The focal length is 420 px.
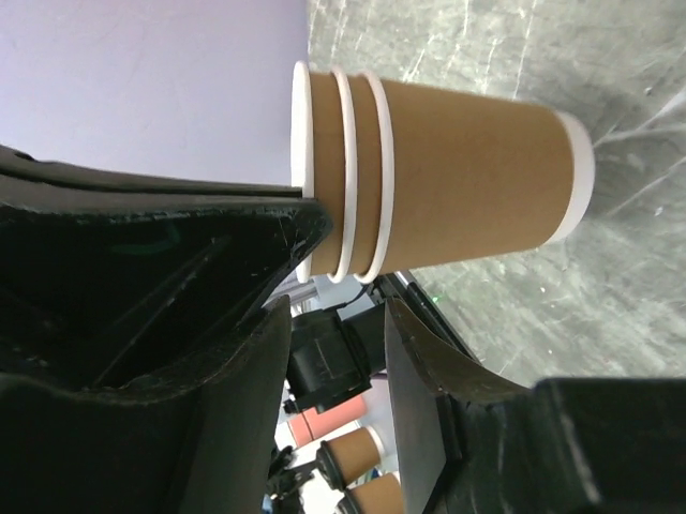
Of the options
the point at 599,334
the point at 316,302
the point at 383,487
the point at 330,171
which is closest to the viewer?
the point at 330,171

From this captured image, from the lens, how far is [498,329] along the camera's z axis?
12.34 inches

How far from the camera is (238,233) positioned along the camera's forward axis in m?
0.119

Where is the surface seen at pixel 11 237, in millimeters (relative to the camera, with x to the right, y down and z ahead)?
(-70, -4, 86)

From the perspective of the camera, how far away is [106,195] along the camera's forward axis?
0.333ft

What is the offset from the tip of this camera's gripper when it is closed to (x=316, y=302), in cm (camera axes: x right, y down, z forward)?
(-5.9, 7.1, 63.9)

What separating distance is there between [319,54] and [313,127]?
34.5 cm

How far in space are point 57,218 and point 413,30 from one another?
10.46 inches

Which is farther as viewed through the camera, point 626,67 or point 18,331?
point 626,67

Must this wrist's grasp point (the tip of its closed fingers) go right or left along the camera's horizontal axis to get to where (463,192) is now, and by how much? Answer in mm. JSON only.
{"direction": "right", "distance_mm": 45}

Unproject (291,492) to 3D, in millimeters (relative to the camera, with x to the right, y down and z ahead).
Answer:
(-307, 1207, 2125)

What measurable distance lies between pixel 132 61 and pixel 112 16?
42mm

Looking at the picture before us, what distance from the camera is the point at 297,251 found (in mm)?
133

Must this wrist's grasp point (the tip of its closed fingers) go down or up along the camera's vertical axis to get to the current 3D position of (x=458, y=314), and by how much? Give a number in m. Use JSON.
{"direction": "down", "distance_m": 0.032}

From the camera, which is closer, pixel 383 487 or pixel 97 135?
pixel 97 135

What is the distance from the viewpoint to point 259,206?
0.121m

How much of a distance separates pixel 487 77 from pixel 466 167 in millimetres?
123

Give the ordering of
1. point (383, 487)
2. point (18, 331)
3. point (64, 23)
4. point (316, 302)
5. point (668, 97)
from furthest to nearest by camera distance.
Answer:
point (316, 302)
point (383, 487)
point (64, 23)
point (668, 97)
point (18, 331)

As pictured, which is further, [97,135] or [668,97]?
[97,135]

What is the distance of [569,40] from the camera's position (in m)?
0.188

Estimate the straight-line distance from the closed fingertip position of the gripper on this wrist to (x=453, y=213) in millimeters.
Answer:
54

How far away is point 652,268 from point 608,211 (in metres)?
0.032

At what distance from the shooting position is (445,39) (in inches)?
10.25

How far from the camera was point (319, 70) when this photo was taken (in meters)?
0.445

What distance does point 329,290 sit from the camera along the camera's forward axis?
688mm

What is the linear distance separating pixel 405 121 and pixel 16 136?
44.9 centimetres

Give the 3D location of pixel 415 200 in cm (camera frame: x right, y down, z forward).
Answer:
(2.2, -1.8, 14.4)
